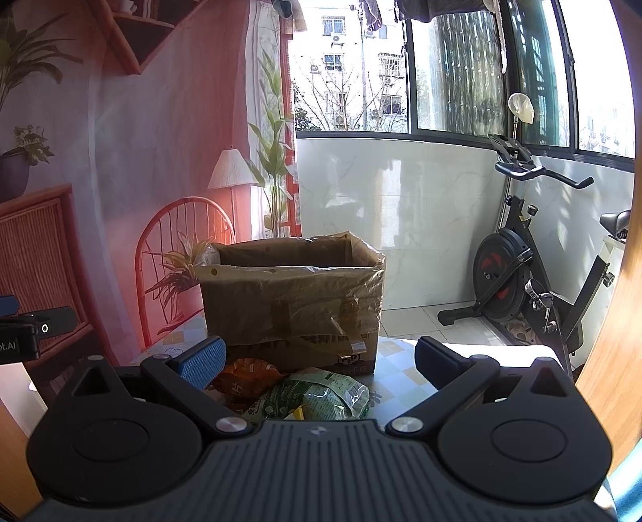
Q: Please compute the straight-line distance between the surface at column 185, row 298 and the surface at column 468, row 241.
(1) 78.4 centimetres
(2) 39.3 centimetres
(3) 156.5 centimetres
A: (3)
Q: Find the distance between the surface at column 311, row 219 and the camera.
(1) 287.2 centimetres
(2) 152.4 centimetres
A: (2)
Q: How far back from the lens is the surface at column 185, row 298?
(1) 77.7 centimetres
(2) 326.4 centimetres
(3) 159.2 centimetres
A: (1)
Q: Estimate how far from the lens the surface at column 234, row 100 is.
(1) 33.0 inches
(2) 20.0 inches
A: (1)
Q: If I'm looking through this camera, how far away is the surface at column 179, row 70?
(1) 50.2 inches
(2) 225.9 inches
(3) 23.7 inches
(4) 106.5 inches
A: (3)
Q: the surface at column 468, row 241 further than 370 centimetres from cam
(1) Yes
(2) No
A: (2)
